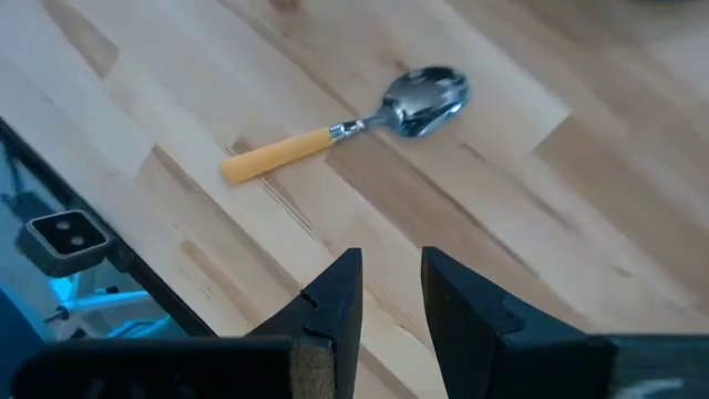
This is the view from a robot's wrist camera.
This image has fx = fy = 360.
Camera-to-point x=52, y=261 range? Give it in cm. 27.5 cm
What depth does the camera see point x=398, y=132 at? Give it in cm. 24.8 cm
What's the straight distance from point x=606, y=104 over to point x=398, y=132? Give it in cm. 12.9 cm
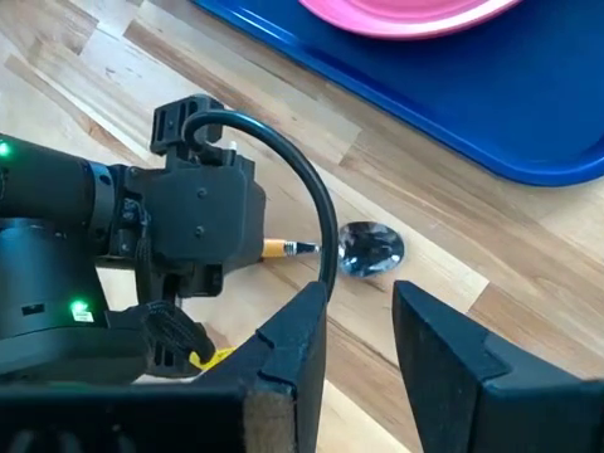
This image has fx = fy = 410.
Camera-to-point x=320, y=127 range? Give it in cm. 34.0 cm
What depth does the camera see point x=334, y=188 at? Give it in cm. 33.0 cm
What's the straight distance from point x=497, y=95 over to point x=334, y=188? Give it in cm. 14.0 cm
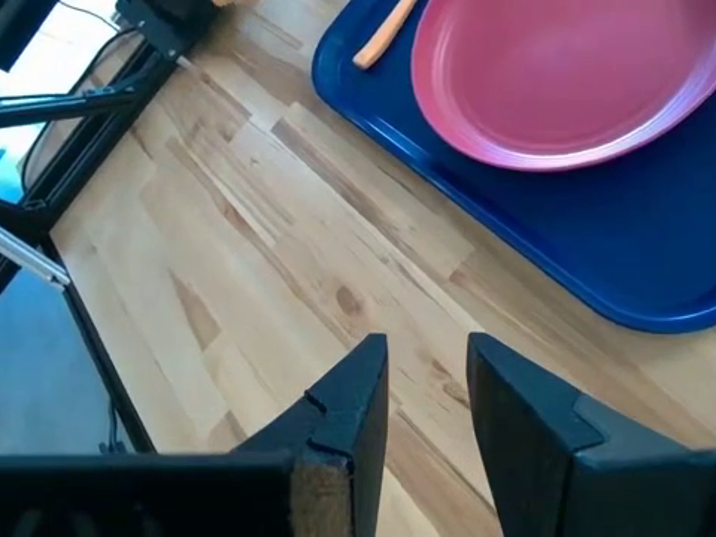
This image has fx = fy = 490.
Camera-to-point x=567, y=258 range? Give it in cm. 35.4 cm
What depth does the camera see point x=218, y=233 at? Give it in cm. 54.3 cm
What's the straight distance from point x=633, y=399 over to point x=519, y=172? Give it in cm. 19.2 cm
